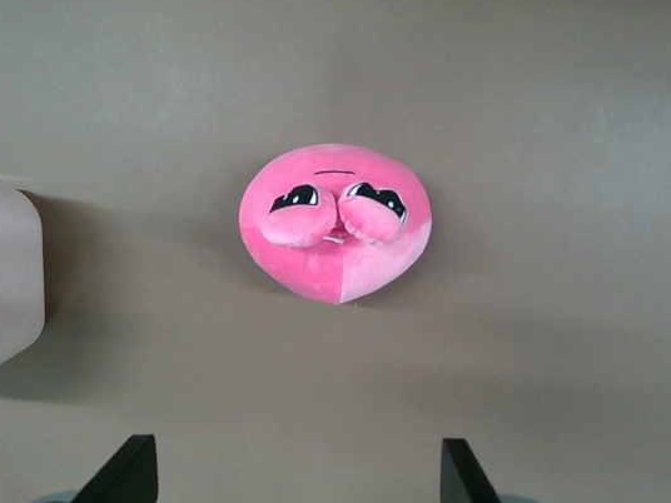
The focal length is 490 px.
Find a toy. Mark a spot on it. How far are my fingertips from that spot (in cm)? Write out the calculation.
Where the fingertips would meet: pixel (304, 451), depth ≈ 16.4 cm
Toy: pixel (334, 215), depth ≈ 37.1 cm
Ahead = object depth - fingertip depth = 37.1 - 16.4 = 20.7 cm
Right of the fingertips ≈ 1.0 cm
Down from the fingertips ≈ -10.5 cm
Total distance = √(ahead² + right² + down²) = √(20.7² + 1.0² + (-10.5)²) = 23.2 cm
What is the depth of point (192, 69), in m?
0.521
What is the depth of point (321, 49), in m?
0.513
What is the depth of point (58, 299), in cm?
57.5
